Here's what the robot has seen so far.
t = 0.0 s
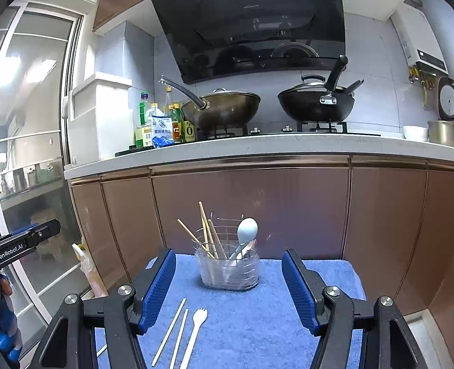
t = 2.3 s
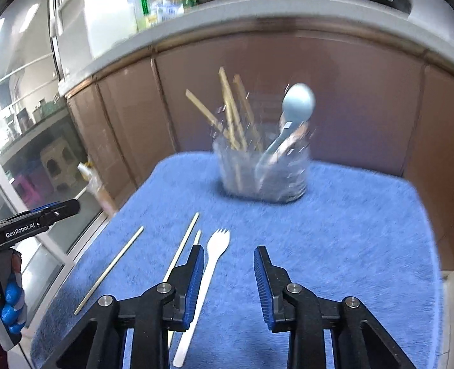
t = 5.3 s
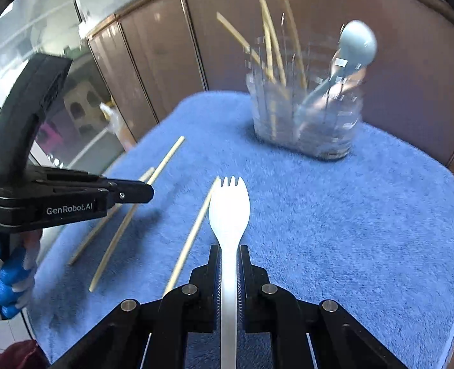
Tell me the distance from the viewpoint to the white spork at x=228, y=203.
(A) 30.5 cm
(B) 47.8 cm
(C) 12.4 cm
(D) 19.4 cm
(C)
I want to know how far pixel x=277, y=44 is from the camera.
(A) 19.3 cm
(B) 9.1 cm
(A)
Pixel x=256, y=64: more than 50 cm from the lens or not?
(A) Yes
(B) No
(B)
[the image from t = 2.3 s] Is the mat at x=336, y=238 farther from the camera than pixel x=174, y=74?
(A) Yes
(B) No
(B)
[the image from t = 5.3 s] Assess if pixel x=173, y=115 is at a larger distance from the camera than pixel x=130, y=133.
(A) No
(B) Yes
(A)
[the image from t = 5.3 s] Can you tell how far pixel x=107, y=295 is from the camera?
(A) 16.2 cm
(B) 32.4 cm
(A)
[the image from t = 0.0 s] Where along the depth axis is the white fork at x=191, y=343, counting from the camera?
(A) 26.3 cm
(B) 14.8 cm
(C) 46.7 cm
(A)
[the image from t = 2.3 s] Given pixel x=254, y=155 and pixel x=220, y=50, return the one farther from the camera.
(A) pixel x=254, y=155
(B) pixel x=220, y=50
(B)
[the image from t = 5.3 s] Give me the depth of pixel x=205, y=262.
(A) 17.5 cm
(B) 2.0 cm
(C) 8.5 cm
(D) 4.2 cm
(A)
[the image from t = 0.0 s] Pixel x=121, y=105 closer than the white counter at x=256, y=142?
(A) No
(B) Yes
(A)
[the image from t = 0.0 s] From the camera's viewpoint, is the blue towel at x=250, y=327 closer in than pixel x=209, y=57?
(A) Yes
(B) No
(A)
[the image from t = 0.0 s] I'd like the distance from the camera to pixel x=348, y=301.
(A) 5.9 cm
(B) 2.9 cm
(A)
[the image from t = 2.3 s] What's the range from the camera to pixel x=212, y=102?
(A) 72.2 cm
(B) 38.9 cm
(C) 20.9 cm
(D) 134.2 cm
(B)
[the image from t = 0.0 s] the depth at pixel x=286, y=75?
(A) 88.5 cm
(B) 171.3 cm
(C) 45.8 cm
(A)
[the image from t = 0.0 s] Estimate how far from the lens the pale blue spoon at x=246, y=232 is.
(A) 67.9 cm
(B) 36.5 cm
(B)
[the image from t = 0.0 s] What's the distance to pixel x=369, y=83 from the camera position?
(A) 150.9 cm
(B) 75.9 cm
(B)
